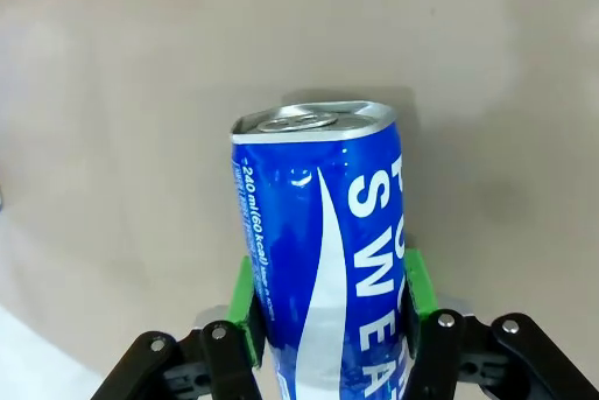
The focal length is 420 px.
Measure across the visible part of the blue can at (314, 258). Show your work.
Actual size ≈ 4.6 cm
Endpoints: (253, 263), (404, 251)
Apparent size = √((404 - 253)² + (263 - 251)²) = 151 px
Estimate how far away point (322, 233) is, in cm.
11.1
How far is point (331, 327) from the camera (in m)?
0.117
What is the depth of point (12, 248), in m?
0.298
